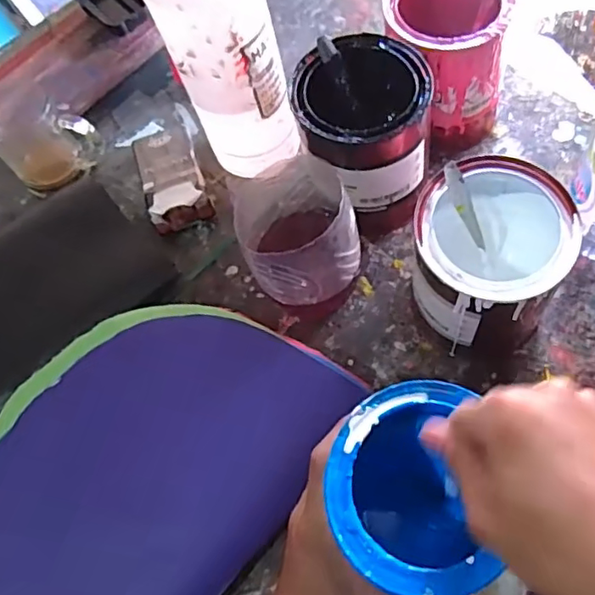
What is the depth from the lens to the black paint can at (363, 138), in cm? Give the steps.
Edges: (369, 32), (369, 238)
Real size parallel to the image plane: about 17.6 cm
Size in the image = 238 - 32 = 206 px
Focal length: about 590 px
Distance = focal length * real size / size in the image = 590 * 17.6 / 206 = 50.4 cm
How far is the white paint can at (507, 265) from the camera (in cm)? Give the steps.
Edges: (497, 154), (497, 351)
Real size parallel to the image plane: about 15.1 cm
Size in the image = 351 - 154 = 197 px
Distance = focal length * real size / size in the image = 590 * 15.1 / 197 = 45.2 cm
